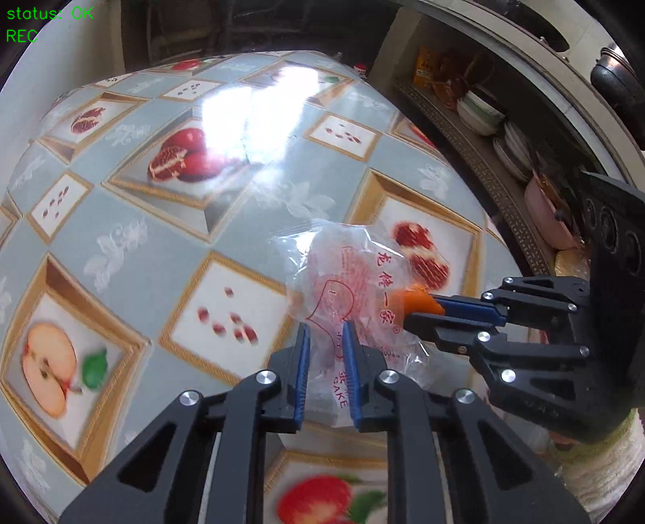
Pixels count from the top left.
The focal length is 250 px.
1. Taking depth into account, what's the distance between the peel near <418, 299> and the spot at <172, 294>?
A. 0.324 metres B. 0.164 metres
B
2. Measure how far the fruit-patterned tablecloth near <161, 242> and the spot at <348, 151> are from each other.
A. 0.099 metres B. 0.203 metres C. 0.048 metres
B
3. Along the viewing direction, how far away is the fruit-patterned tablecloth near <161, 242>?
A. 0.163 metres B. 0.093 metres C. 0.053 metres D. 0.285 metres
A
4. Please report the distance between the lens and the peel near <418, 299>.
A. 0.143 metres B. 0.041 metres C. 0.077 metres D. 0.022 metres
A
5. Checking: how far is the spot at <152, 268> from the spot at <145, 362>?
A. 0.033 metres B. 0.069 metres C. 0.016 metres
B
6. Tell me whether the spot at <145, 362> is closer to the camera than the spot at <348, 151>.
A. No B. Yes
B
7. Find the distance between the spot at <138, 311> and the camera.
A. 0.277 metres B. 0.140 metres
B
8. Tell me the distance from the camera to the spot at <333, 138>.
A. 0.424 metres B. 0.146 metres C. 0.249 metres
C
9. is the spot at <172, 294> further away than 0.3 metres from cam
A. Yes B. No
B
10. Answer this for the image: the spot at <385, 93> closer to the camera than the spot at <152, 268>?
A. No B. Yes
A
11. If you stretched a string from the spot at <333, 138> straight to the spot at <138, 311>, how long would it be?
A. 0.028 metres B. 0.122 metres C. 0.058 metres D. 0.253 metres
D
